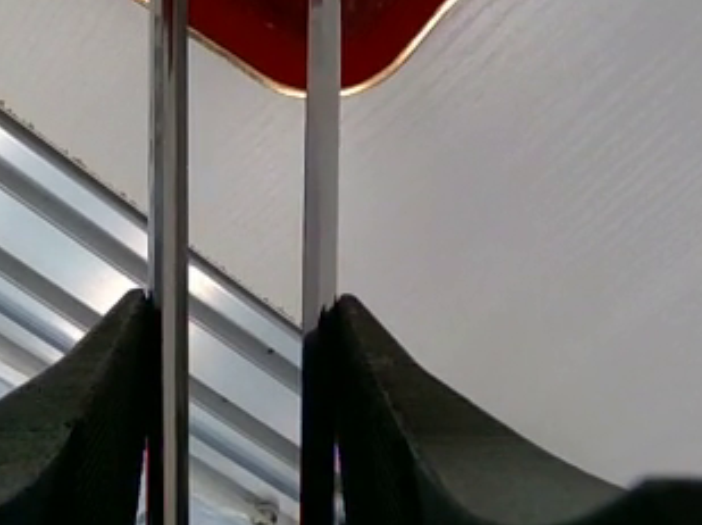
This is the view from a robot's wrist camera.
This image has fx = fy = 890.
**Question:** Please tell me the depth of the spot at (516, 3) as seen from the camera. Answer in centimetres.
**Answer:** The estimated depth of the spot at (516, 3) from the camera is 25.7 centimetres.

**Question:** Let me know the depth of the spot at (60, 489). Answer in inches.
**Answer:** The spot at (60, 489) appears at a camera distance of 2.7 inches.

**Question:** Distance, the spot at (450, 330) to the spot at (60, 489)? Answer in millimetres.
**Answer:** The 3D distance between the spot at (450, 330) and the spot at (60, 489) comes to 263 millimetres.

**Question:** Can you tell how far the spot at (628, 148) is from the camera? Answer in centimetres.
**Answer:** The estimated depth of the spot at (628, 148) from the camera is 28.7 centimetres.

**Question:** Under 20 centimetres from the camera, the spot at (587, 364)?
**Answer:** no

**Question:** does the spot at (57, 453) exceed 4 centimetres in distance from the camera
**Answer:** yes

